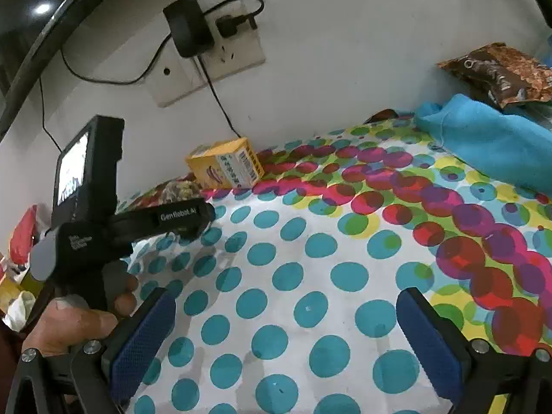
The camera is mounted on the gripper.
> From the camera's own point of view, is the blue cloth seen at (509, 149) toward its right or left?
right
> Would the left arm have the shorter reach to the black adapter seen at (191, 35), if arms stood at the photo's left and right edges?
yes
